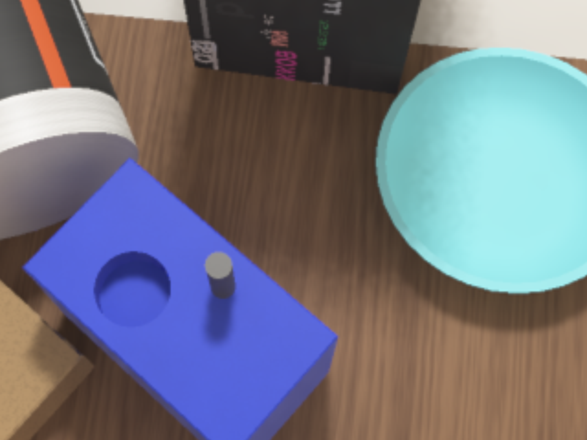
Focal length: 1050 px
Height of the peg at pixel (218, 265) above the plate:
2.3 centimetres
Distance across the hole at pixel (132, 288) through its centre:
2.1 centimetres
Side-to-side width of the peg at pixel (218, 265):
0.7 centimetres
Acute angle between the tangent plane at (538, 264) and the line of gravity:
46°
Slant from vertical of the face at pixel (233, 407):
90°
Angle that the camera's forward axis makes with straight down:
17°
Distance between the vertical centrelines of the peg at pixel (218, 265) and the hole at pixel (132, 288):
2.5 centimetres
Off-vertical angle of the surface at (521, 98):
52°
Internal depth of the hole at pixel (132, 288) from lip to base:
1.0 centimetres
